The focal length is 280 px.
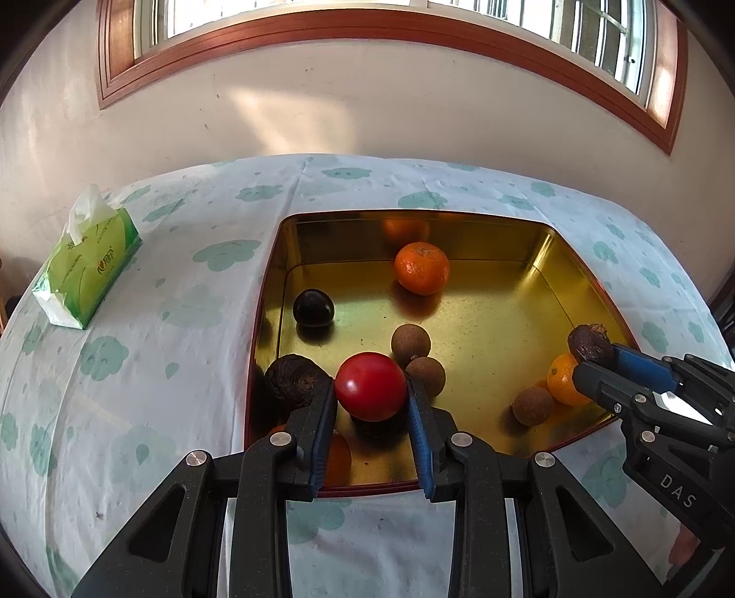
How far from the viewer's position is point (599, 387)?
0.107m

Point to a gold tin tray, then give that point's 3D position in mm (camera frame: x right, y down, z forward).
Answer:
[497,323], at (97, 9, 199)

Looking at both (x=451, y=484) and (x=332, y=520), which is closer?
(x=451, y=484)

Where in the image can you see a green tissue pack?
(89, 262)

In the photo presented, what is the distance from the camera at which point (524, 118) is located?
42.1 cm

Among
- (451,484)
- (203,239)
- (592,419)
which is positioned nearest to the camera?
(451,484)

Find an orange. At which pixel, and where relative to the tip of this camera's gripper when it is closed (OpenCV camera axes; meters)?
(562, 378), offset (0.120, 0.007, 0.012)

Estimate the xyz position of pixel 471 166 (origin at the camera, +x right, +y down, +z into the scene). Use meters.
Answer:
(0.177, -0.250, 0.420)

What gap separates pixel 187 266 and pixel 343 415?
0.204 metres

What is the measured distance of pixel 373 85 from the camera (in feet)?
1.325

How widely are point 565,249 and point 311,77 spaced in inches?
20.13

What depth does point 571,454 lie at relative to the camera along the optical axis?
13.1 cm

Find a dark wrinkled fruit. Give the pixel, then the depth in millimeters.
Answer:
(590, 343), 125 millimeters

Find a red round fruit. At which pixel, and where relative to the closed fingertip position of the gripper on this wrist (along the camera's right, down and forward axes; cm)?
(372,385), offset (0.1, -0.7, -2.9)

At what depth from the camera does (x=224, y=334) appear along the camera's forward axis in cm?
18.1

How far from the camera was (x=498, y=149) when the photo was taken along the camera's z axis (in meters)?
0.483

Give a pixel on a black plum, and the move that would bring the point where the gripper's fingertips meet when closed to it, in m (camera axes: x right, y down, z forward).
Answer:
(313, 307), offset (-0.034, -0.037, 0.045)

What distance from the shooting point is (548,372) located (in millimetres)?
159

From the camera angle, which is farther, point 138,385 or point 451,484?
point 138,385

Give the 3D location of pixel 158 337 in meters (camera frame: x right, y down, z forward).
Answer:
(-0.163, 0.020, 0.174)

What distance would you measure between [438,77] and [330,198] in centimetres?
35.8

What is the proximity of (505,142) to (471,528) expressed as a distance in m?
0.643

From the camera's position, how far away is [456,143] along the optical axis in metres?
0.485
